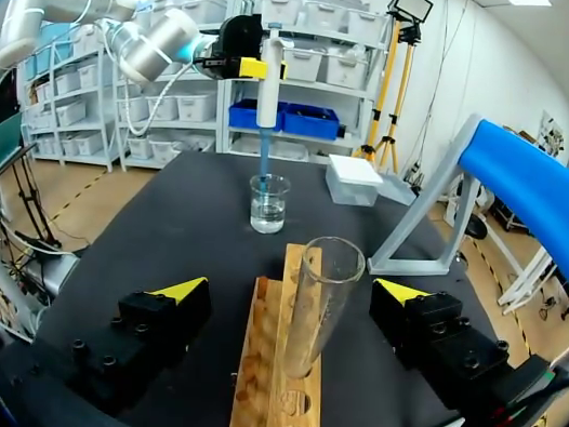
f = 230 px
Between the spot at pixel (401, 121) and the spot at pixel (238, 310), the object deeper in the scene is the spot at pixel (401, 121).
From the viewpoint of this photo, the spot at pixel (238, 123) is 1.643 m away.
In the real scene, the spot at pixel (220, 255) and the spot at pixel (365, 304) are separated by 0.224 m, point to point.
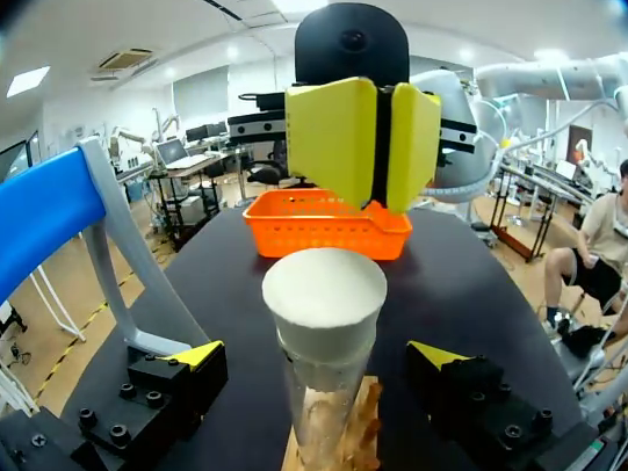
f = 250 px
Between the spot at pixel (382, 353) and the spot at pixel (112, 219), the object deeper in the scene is the spot at pixel (382, 353).
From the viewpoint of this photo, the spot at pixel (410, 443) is 0.155 m away.
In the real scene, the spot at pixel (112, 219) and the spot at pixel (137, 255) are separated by 0.040 m, point to point.
